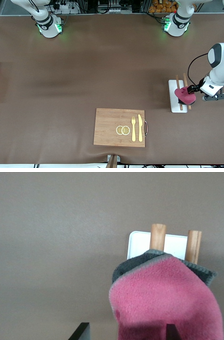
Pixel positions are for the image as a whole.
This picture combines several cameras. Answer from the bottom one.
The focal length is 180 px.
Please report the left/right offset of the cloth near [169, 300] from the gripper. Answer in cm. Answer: 3.6cm to the right
